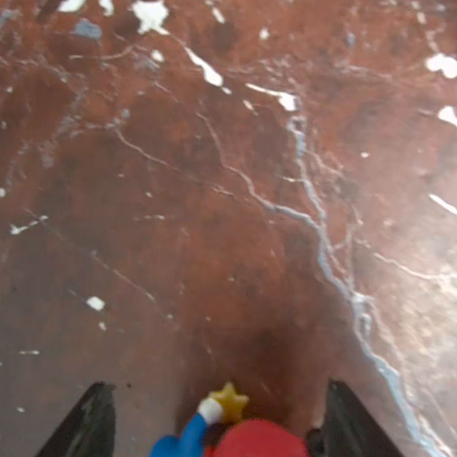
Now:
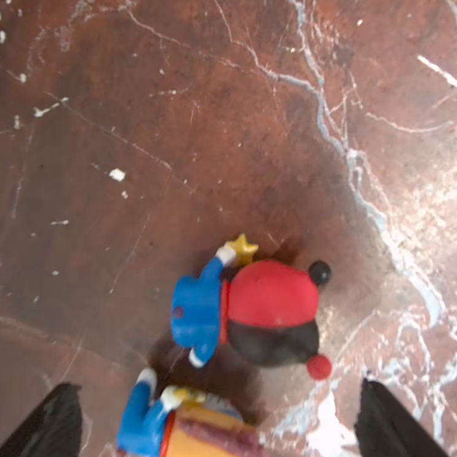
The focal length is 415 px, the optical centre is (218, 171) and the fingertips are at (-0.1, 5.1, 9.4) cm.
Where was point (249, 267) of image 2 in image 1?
[237, 428]
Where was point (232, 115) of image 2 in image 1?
[223, 246]
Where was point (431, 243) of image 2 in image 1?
[453, 409]
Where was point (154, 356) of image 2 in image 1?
out of view
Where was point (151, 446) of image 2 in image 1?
out of view
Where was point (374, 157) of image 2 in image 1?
[384, 303]
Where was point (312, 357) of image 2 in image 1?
out of view
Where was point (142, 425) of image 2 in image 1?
out of view
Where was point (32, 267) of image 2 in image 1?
out of view
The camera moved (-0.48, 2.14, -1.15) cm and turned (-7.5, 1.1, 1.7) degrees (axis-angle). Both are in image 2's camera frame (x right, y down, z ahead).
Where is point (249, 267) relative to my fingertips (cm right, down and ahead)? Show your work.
Match in image 1: (237, 428)
Lens distortion: small
Corrected for the turn = (237, 428) rotated by (7.5, -1.1, -1.7) degrees = (234, 357)
Parallax in y = 357 - 267 = 90 px
Pixels from centre = 357 - 171 = 186 px
Depth = (focal length · move down - pixels from centre · move ahead) / parallax = (415 · 2.14 - 186 · (-1.15)) / 90 = (888.1 - (-213.9)) / 90 = 1102 / 90 = 12.2 cm
Right of the camera ≈ 0.9 cm
Down from the camera ≈ 2.6 cm
Offset = (right, down, depth) - fingertips = (0.9, 2.6, 12.2) - (-0.1, 5.1, 9.4) = (1.0, -2.5, 2.8) cm
Is that point where the fingertips would close? no
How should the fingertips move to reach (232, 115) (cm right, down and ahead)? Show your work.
Match in image 1: (223, 246)
Lens distortion: small, but non-square pixels can throw off triangulation
Depth ≈ 13.3 cm
Right of the camera = (x - centre x) · depth / focal length = (232 - 218) · 13.3 / 415 = 0.4 cm
Down from the camera = (y - centre y) · depth / focal length = (115 - 171) · 13.3 / 415 = -1.8 cm
Offset = (right, down, depth) - fingertips = (0.4, -1.8, 13.3) - (-0.1, 5.1, 9.4) = (0.5, -6.9, 3.9) cm
Is that point where the fingertips would close? no
